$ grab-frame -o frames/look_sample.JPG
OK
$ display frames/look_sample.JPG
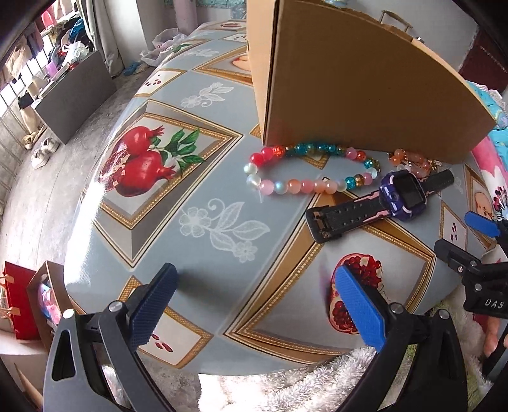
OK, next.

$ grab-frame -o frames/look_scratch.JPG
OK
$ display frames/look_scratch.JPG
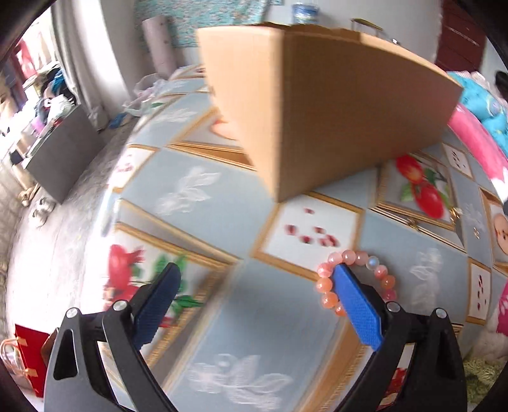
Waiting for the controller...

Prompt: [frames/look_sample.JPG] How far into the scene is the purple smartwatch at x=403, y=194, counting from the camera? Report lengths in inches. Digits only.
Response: 4.9

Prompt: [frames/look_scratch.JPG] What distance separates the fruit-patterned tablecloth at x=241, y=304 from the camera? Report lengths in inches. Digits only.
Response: 4.3

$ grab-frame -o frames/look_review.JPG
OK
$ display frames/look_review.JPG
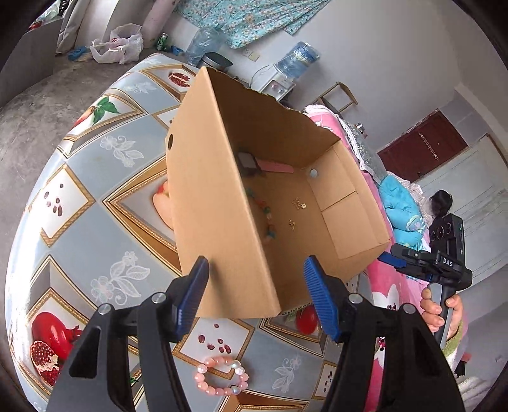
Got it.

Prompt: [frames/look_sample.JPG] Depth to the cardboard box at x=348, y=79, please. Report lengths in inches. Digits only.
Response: 3.4

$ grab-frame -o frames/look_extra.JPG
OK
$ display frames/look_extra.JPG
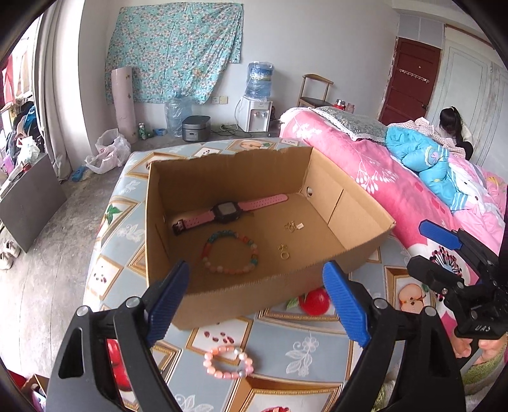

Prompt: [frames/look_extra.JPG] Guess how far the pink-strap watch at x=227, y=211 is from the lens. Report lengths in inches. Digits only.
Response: 13.4

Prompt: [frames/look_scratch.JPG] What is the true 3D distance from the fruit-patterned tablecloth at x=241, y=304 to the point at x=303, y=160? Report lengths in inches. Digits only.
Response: 3.8

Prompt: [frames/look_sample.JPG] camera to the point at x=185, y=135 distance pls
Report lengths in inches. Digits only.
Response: 6.0

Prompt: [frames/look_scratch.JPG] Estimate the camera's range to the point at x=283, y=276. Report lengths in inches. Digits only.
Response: 4.6

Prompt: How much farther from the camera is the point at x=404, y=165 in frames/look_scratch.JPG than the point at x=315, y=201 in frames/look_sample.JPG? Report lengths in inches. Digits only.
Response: 1.2

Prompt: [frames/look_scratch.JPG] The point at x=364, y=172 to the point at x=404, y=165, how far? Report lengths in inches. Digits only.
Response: 2.5

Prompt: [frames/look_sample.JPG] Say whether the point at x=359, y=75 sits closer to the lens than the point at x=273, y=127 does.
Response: Yes

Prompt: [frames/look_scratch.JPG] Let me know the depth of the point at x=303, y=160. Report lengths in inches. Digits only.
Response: 4.4

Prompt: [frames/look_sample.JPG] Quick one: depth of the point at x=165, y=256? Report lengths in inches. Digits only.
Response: 4.5

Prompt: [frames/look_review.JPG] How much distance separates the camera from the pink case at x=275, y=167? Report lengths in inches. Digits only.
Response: 13.4

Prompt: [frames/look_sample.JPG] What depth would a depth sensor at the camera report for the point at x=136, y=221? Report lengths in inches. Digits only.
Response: 4.8

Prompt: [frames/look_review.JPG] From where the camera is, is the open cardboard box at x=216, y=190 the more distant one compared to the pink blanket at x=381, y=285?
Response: No

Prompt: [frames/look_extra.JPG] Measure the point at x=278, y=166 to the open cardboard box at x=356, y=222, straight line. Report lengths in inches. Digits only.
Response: 6.8

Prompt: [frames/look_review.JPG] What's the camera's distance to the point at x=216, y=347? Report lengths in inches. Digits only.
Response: 6.1

